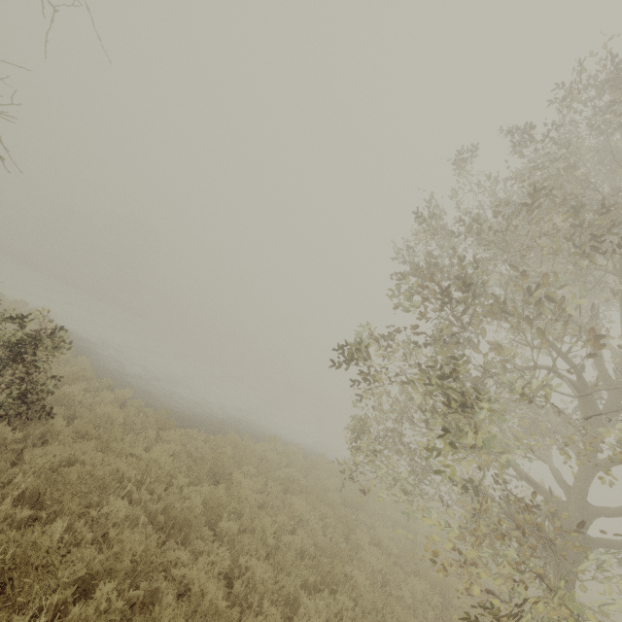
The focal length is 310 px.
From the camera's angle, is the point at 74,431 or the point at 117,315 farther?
the point at 117,315

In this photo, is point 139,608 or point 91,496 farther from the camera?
point 91,496

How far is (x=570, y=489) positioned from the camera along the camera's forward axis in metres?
7.42

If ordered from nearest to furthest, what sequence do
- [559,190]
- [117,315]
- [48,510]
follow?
[48,510], [559,190], [117,315]

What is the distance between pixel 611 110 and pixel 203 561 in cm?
1137

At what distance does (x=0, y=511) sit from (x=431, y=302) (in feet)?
23.4

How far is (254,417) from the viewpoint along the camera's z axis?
1941 centimetres

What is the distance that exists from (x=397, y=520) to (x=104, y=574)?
10.7m

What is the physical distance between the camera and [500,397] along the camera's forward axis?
5.65m

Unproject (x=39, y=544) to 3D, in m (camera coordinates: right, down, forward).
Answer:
(-3.29, 2.83, 3.76)

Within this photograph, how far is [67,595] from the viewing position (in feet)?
12.2

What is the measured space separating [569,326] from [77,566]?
827 centimetres

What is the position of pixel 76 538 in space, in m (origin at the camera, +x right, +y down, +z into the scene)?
(-3.44, 3.34, 4.56)

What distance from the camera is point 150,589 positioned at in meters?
4.31

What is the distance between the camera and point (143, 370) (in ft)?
57.2

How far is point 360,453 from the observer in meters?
8.95

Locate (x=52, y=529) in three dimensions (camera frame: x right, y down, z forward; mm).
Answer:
(-3529, 2984, 4254)

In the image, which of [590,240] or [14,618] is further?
[590,240]

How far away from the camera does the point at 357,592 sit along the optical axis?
6.30 metres

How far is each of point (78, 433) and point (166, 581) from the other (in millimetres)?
4661

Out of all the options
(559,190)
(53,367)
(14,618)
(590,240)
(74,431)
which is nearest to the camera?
(14,618)
